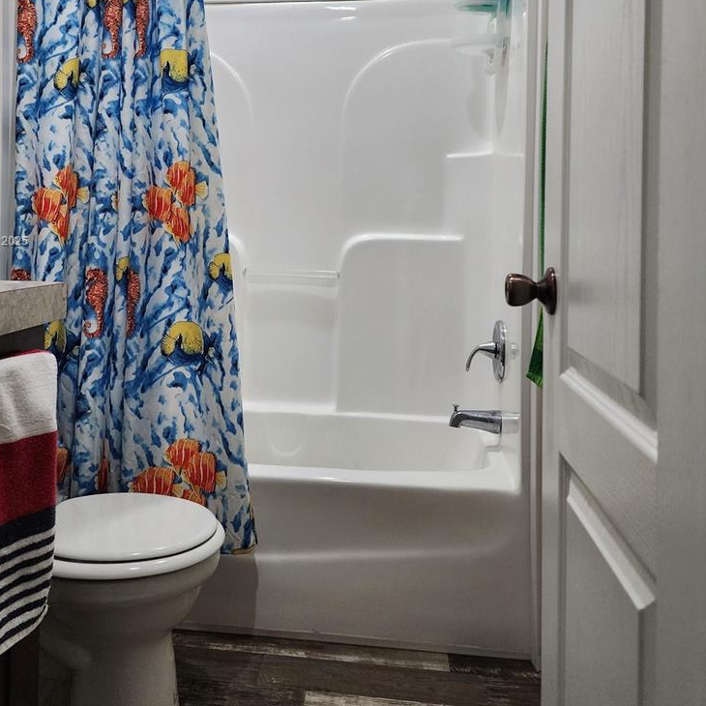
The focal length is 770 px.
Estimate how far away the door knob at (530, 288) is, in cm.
108.2
